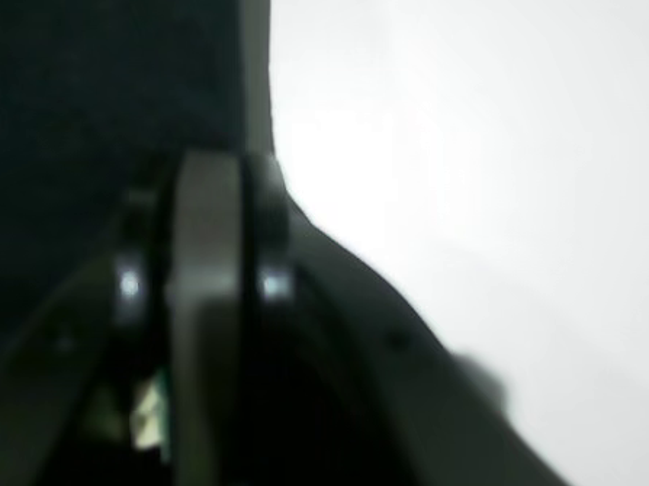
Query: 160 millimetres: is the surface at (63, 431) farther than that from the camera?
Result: No
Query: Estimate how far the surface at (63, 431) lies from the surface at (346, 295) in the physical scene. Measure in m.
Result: About 0.035 metres
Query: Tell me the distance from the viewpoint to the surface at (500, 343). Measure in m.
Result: About 0.140 metres
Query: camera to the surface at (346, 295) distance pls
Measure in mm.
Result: About 90 millimetres
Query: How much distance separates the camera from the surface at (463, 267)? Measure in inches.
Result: About 5.5 inches
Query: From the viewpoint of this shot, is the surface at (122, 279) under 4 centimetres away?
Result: No
